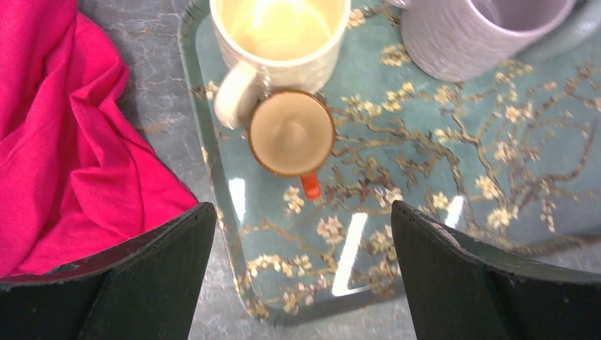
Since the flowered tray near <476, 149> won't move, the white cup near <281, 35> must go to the right in the image to meet it.
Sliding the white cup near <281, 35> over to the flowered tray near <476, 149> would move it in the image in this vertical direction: down.
